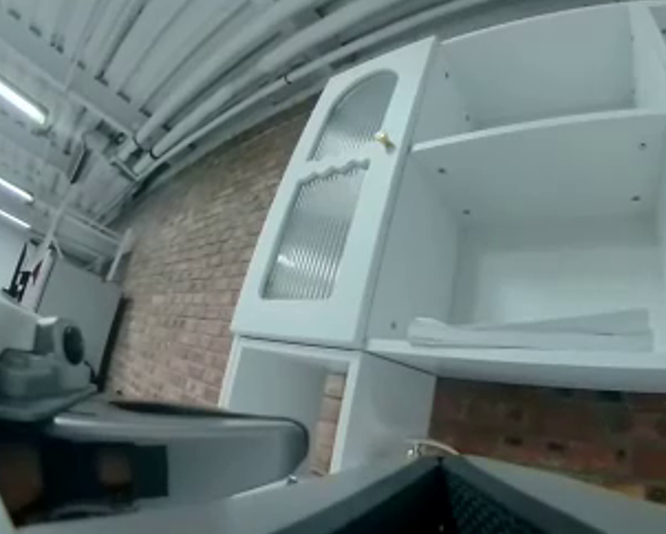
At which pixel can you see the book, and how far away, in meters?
[541, 329], 0.271 meters

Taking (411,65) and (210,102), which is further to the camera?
(210,102)

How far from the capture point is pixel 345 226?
526 mm

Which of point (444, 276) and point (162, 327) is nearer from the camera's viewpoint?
point (444, 276)

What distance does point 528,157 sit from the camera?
0.430 meters

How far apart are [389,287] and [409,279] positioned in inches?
2.28

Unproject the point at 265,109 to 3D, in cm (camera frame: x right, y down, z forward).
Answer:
(-43.0, -92.5, 198.3)

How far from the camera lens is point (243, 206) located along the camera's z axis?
5.298 ft

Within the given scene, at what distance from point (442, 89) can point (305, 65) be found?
3.775ft

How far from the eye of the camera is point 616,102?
517 mm

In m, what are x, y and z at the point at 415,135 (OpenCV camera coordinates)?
(0.129, -0.224, 0.536)

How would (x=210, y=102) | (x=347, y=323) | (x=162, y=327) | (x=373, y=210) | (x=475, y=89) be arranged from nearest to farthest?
(x=347, y=323) < (x=373, y=210) < (x=475, y=89) < (x=162, y=327) < (x=210, y=102)

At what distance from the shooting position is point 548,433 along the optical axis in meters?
0.442

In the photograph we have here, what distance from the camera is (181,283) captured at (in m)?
1.754

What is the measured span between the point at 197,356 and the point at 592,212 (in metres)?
1.420

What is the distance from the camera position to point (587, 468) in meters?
0.373

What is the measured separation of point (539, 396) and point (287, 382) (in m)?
0.478

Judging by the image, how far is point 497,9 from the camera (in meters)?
0.998
